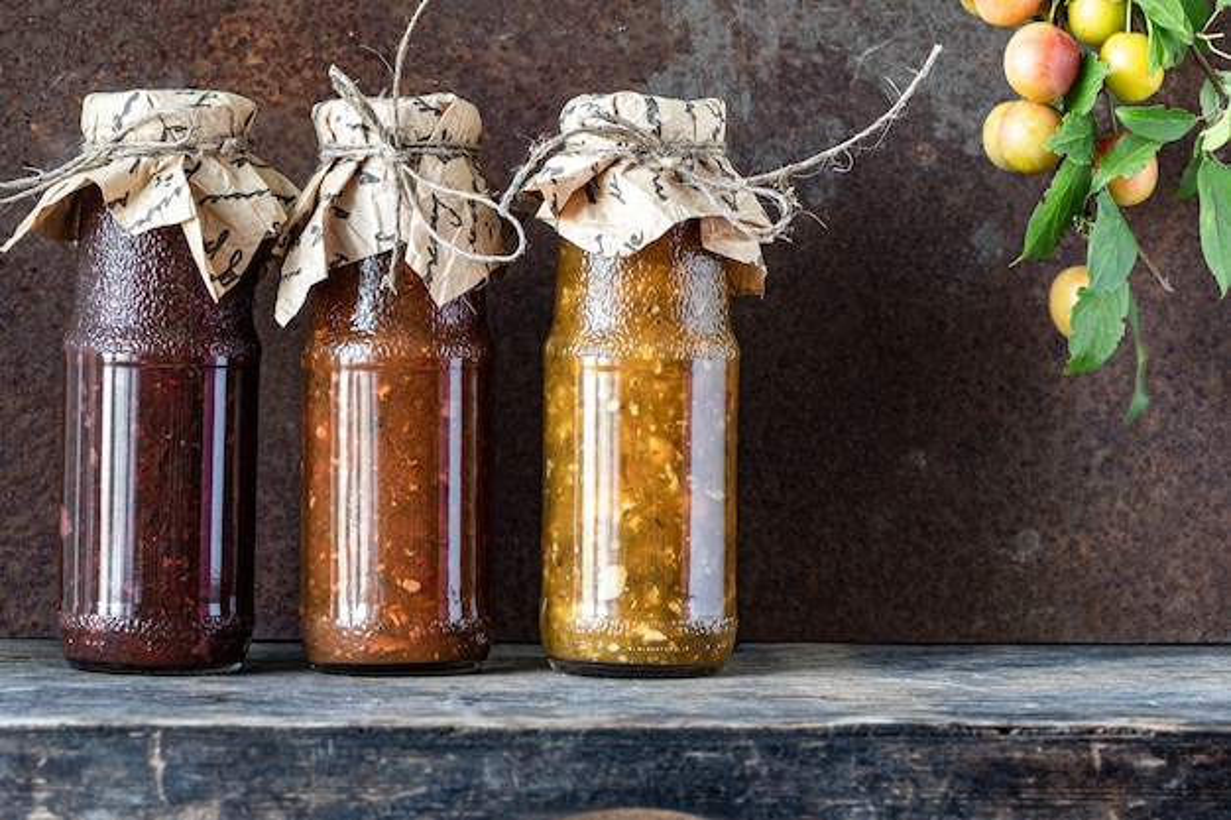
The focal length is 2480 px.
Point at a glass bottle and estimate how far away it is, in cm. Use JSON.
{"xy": [394, 384], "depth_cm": 82.7}
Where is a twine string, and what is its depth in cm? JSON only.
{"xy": [699, 152], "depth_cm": 82.8}
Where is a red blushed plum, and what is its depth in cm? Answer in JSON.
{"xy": [1043, 61], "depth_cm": 85.7}
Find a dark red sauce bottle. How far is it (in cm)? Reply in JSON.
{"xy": [158, 459], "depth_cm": 82.6}
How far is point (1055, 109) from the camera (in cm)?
87.9
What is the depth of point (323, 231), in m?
0.82
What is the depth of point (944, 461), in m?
0.95
